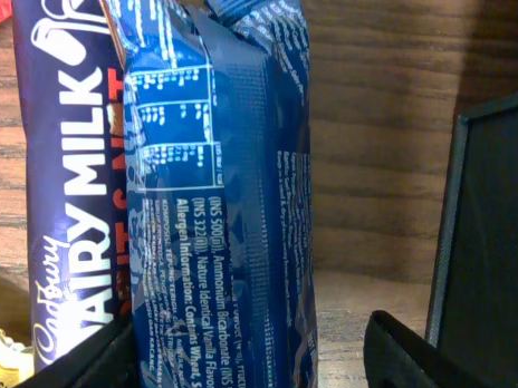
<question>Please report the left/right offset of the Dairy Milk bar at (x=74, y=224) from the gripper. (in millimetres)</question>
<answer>left: 44 millimeters</answer>
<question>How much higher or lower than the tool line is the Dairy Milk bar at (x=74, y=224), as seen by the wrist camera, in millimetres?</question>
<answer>up: 27 millimeters</answer>
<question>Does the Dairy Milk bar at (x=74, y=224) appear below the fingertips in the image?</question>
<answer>no</answer>
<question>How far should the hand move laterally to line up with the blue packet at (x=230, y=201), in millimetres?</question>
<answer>left: 4 millimeters</answer>
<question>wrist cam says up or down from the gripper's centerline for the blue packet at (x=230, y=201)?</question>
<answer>up</answer>
